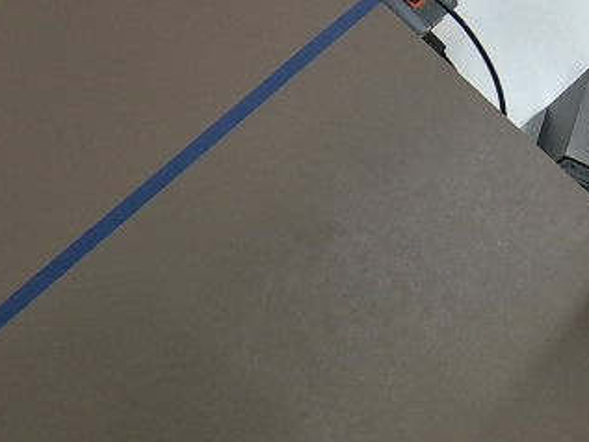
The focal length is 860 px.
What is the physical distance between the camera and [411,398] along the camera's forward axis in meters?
0.492

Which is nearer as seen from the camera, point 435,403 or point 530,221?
point 435,403

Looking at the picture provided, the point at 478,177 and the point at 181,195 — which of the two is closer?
the point at 181,195

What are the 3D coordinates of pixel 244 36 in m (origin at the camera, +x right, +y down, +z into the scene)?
(-0.032, -0.116, 0.545)

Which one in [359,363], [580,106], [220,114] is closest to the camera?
[359,363]

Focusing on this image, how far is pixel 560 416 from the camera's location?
1.660 ft

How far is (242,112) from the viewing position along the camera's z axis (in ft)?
1.734

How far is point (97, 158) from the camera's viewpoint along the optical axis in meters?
0.501

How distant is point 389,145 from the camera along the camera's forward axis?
1.773 ft

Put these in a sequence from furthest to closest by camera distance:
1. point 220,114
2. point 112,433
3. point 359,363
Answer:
point 220,114 > point 359,363 > point 112,433

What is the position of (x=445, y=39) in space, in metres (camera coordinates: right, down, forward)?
(0.121, -0.145, 0.693)

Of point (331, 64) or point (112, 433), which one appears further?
point (331, 64)

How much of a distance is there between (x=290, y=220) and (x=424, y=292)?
0.300 ft

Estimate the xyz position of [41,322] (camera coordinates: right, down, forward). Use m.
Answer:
(-0.137, 0.055, 0.466)

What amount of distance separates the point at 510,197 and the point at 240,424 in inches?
8.80

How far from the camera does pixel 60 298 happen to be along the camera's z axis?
18.58 inches

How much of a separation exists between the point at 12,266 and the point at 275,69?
200mm

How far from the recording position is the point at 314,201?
1.702 ft

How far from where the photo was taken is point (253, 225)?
1.662 feet

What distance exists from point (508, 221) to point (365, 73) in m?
0.131

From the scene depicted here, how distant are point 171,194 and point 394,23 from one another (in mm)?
191

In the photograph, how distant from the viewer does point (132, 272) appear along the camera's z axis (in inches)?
19.06

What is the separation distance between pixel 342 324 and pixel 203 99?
16.1 cm
